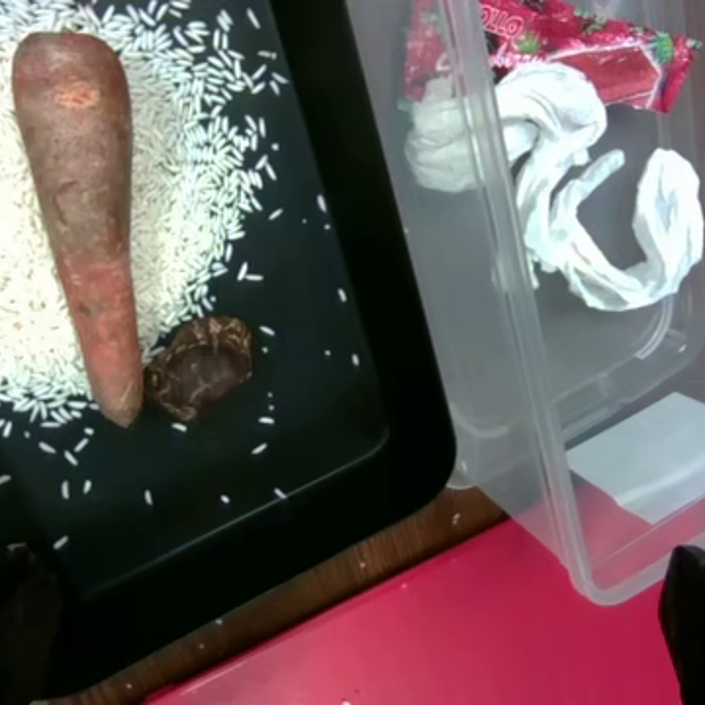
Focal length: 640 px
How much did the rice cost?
Can't tell from the photo.
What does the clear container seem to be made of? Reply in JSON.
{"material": "plastic"}
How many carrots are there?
There is one carrot.
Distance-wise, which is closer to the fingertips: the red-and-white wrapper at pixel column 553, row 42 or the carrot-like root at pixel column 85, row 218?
The carrot-like root
